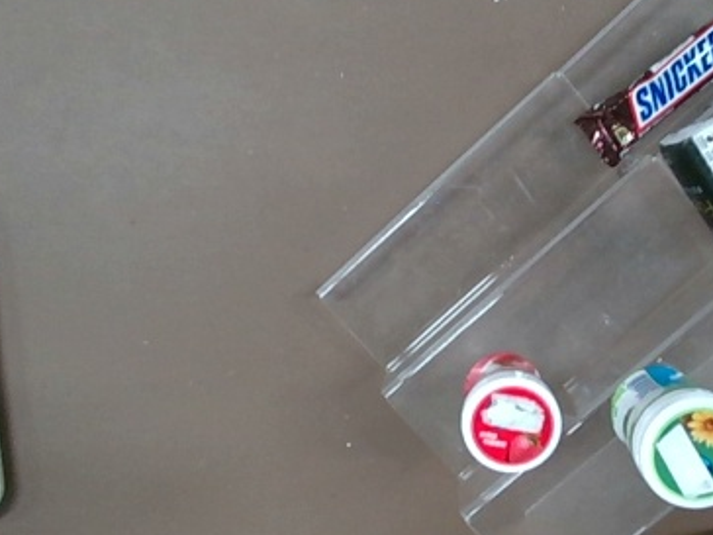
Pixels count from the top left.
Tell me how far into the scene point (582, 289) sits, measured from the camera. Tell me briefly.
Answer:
Depth: 0.554 metres.
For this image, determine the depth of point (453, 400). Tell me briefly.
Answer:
It's 0.573 metres away.
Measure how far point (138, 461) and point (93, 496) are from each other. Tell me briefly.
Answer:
Around 0.049 metres, point to point.
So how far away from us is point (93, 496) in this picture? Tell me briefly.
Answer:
Depth: 0.619 metres.
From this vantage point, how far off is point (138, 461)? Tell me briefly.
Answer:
That's 0.611 metres.
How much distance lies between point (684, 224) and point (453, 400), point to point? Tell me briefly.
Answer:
roughly 0.218 metres
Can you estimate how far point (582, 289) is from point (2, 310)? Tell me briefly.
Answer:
approx 0.446 metres
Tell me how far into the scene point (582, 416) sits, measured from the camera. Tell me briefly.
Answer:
It's 0.442 metres away.
